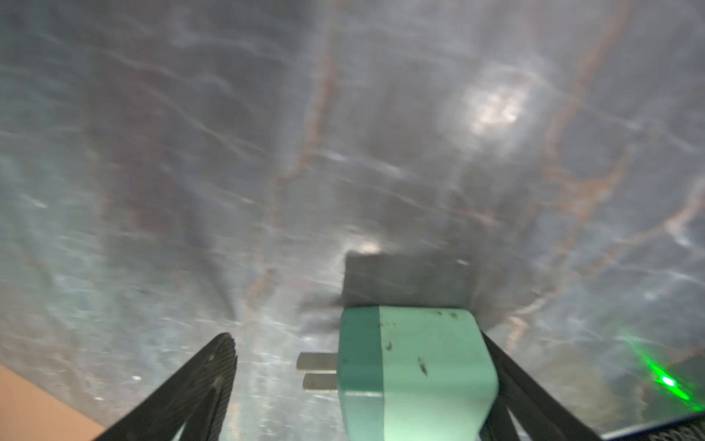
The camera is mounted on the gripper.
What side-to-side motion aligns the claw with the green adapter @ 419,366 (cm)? right by 2.1 centimeters
